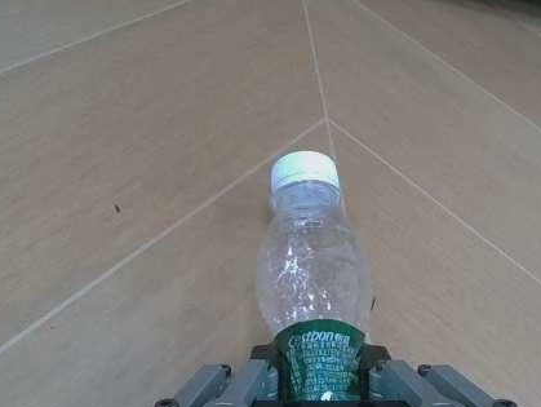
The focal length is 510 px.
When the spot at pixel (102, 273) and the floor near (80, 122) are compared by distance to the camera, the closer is the spot at pixel (102, 273).
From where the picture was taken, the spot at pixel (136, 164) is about 28.2 cm away.
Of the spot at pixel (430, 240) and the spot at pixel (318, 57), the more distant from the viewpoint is the spot at pixel (318, 57).
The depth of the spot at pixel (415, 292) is 25.9 cm.
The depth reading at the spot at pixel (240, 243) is 26.4 cm.
